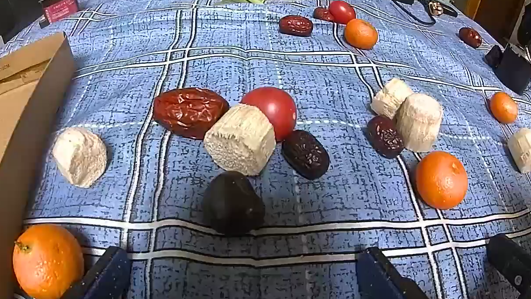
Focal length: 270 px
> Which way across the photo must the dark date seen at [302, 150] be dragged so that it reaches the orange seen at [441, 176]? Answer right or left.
right
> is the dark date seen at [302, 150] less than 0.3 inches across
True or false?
false
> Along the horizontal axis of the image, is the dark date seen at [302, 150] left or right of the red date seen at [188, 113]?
right
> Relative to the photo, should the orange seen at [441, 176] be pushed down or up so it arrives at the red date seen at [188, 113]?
up
